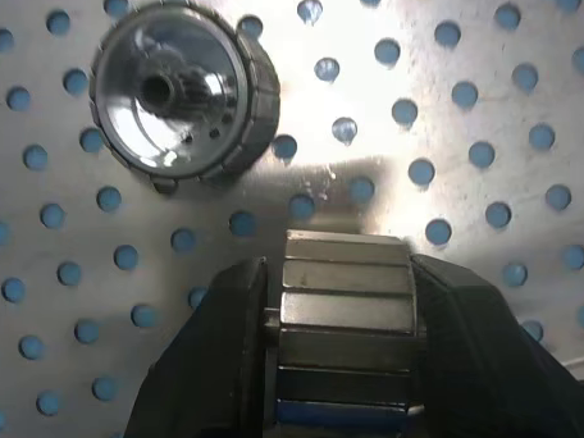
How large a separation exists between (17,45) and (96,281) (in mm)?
64

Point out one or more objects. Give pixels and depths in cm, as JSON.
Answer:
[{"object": "metal roller", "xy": [346, 332], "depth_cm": 8.0}]

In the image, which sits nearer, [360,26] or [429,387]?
[429,387]

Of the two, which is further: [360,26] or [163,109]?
[360,26]

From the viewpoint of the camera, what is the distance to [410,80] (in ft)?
0.414

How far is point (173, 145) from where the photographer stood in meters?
0.106

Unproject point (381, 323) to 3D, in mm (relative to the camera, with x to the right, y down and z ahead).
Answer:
(14, 17, 81)

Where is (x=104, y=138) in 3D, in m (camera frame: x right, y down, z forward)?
(-0.040, -0.017, 0.108)

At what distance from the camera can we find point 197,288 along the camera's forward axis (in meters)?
0.129

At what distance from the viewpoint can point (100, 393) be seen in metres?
0.130

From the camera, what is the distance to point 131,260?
0.128 m

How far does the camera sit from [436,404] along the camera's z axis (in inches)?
3.09

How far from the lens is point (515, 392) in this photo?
0.060m

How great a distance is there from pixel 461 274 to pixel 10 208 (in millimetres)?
111

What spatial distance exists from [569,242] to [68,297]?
0.126 m

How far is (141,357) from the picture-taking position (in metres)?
0.129

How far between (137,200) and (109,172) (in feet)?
0.034

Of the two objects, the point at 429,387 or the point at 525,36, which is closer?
the point at 429,387
